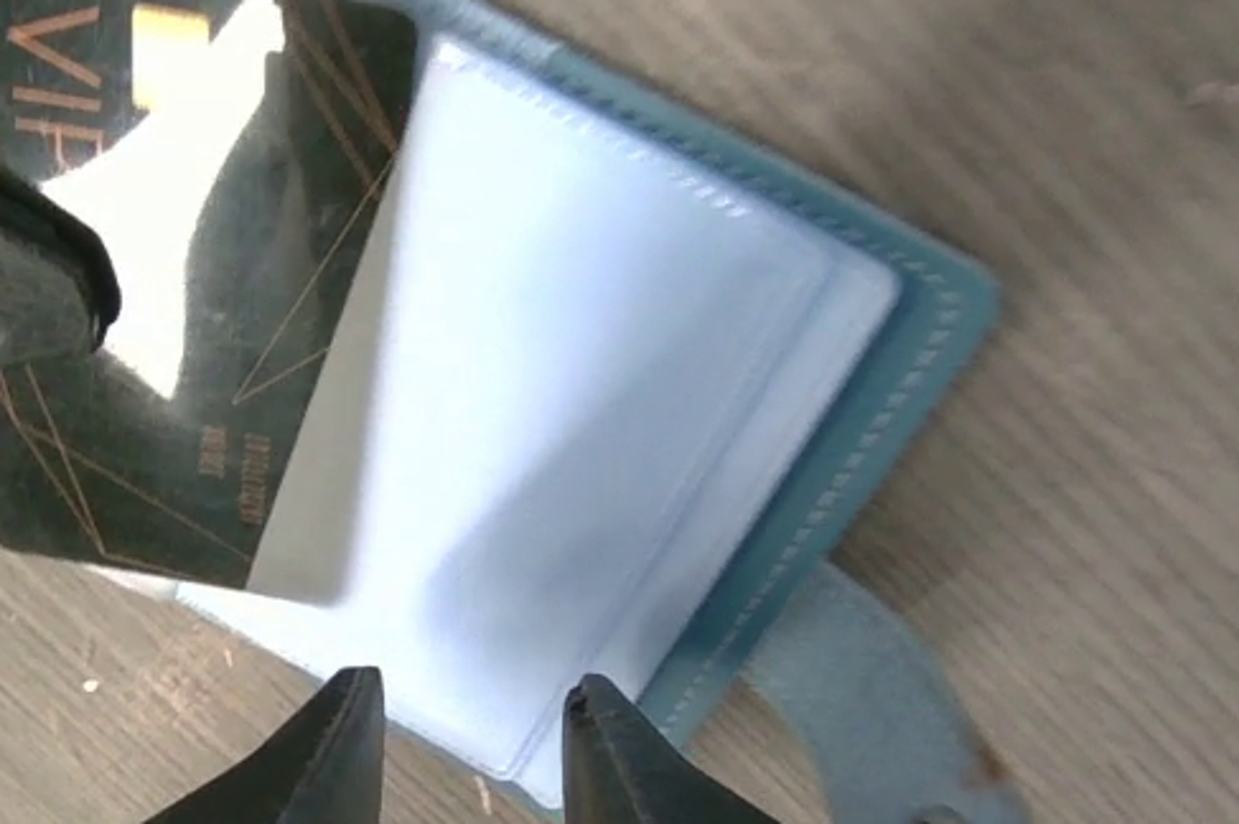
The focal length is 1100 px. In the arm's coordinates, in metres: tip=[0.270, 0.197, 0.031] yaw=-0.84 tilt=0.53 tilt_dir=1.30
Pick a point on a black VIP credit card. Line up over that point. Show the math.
Black VIP credit card: at (189, 95)
Spot straight below the gripper: (501, 637)
Offset right in the picture ≈ -0.034 m
Offset up in the picture ≈ 0.075 m
Picture right, in the arm's axes = (cos(yaw), sin(yaw)) = (cos(-0.84), sin(-0.84)) = (0.667, -0.745)
Picture up, in the arm's axes = (-sin(yaw), cos(yaw)) = (0.745, 0.667)
Move = offset right · picture right + offset up · picture up = -0.034 · (0.667, -0.745) + 0.075 · (0.745, 0.667) = (0.033, 0.075) m
Target = tip + move = (0.270, 0.197) + (0.033, 0.075) = (0.303, 0.272) m
Distance to move = √(0.033² + 0.075²) = 0.082 m
Lined up to begin with (within 0.02 m)? 0.082 ≥ 0.02, so no
